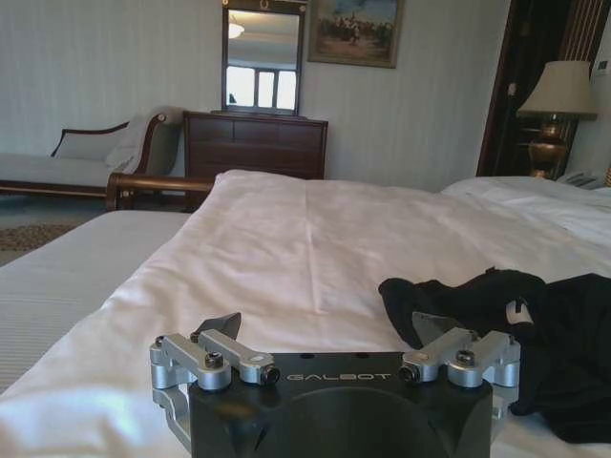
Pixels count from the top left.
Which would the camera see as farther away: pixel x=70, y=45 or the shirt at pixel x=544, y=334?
pixel x=70, y=45
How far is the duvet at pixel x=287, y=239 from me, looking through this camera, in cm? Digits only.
77.5
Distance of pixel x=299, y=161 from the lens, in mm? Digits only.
3144
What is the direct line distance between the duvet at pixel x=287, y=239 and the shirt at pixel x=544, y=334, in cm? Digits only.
47.1
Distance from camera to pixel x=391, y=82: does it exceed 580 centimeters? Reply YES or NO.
NO
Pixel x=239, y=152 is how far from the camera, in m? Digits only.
3.094
